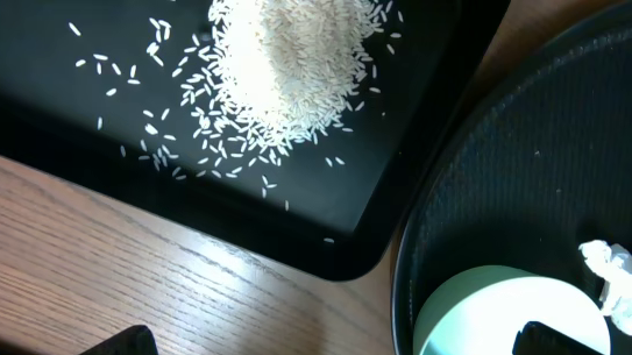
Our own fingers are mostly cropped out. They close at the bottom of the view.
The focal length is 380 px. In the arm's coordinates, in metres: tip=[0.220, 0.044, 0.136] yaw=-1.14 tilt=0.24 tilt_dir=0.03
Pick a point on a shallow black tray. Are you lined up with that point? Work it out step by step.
Shallow black tray: at (35, 99)
Spot straight below the gripper: (313, 208)
Error right in the image ≈ -0.156 m
Error up in the image ≈ 0.065 m
Image right, in the arm's axes = (cos(yaw), sin(yaw)) = (cos(-1.14), sin(-1.14)) = (0.418, -0.909)
Image up, in the arm's axes = (-sin(yaw), cos(yaw)) = (0.909, 0.418)
Move = error right × image right + error up × image up = -0.156 × (0.418, -0.909) + 0.065 × (0.909, 0.418) = (-0.006, 0.169) m
New position = tip + move = (0.220, 0.044) + (-0.006, 0.169) = (0.214, 0.213) m
Length of the move = √((-0.006)² + 0.169²) = 0.169 m
Lined up (within 0.02 m)? 0.169 ≥ 0.02, so no
